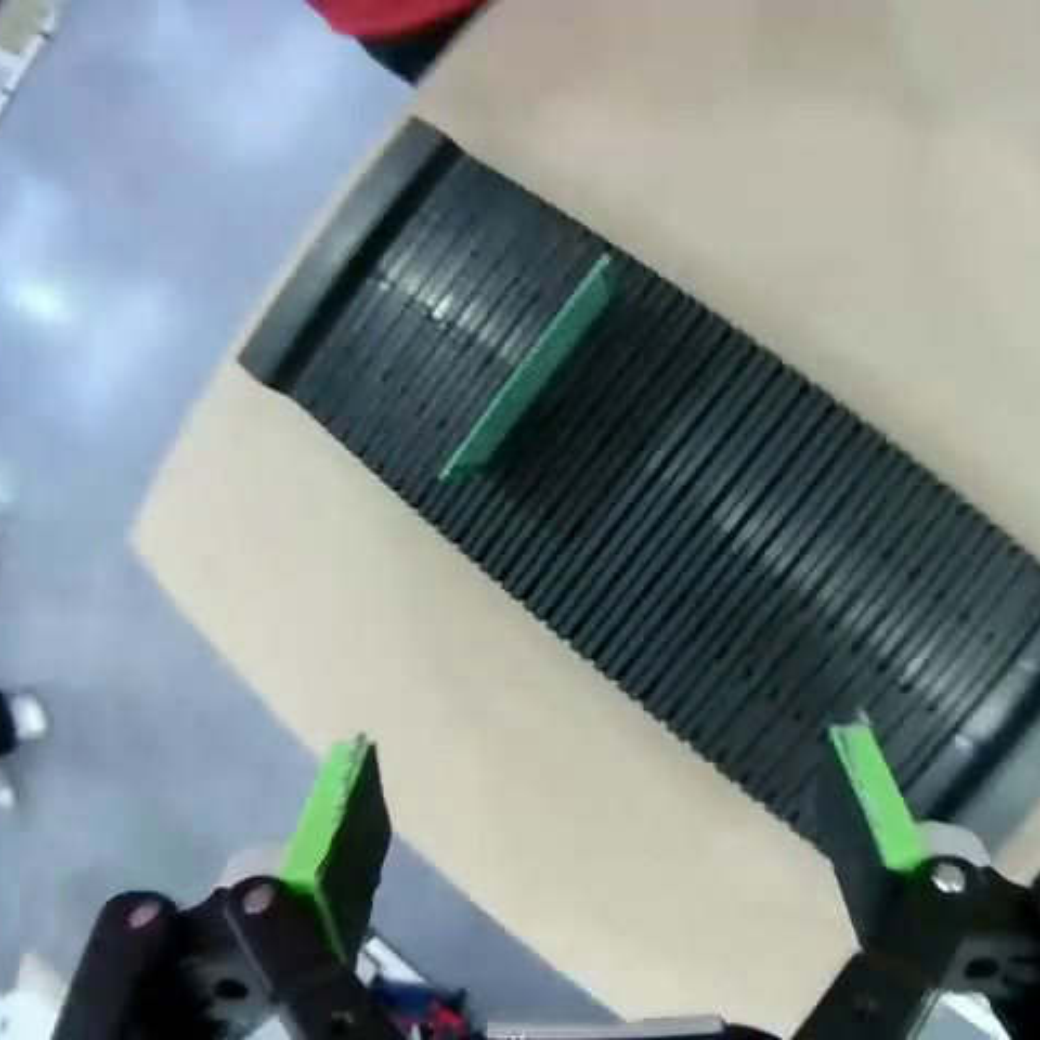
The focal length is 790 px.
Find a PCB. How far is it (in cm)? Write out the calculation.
Pixel: (527, 369)
Endpoints: (455, 477), (611, 269)
Size in pixels = √((611 - 455)² + (477 - 269)²) = 260 px
Actual size ≈ 12.4 cm
Depth = focal length × actual size / size in pixels = 790 × 12.4 / 260 = 37.7 cm
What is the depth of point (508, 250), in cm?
40.6
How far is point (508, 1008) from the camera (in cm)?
134.9
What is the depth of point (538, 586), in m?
0.39
